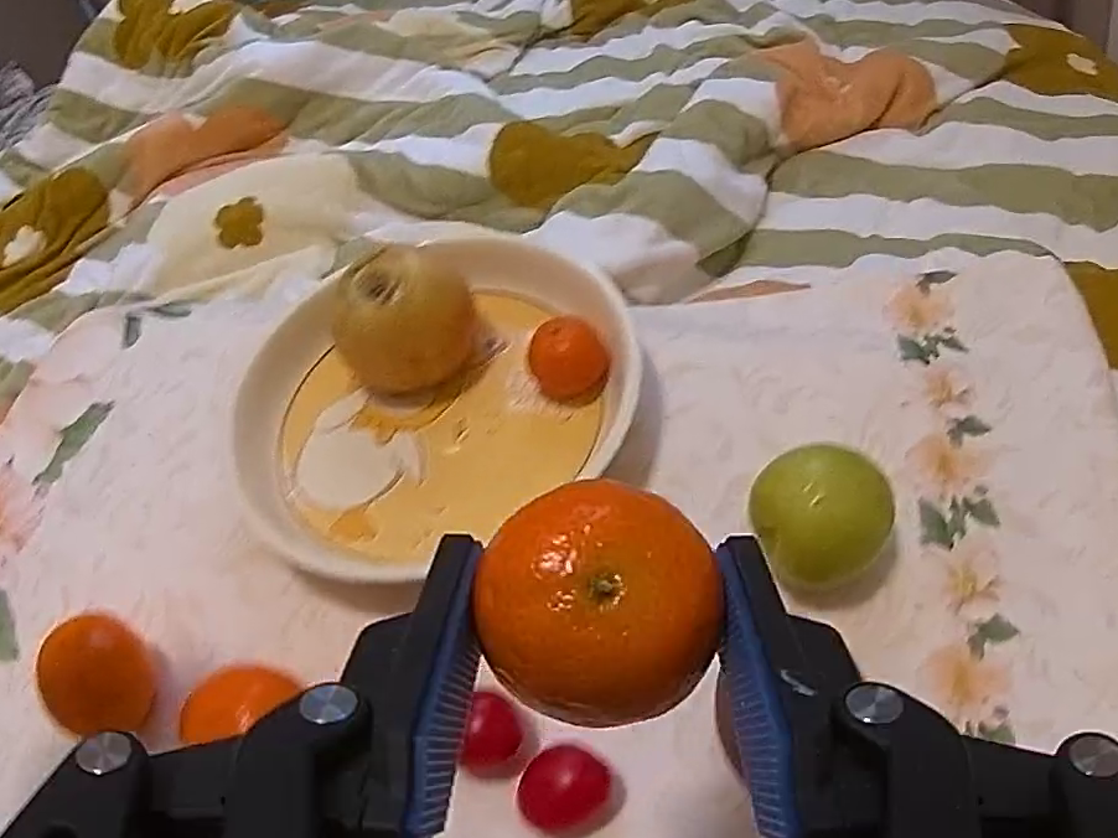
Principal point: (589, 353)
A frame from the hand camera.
If the camera's axes are x right, y down, z forward, what are the coordinates of the yellow-brown pear relative to the camera, in centimeters?

[-8.7, -1.5, 33.5]

Tell me the x, y and z of the small mandarin as seen from the camera, in centimeters, with x right, y down, z forward.

[-1.1, -0.5, 33.9]

Using a camera-centered coordinate system with x right, y down, z forward, where is the small green apple, in centimeters?

[8.1, 5.1, 25.8]

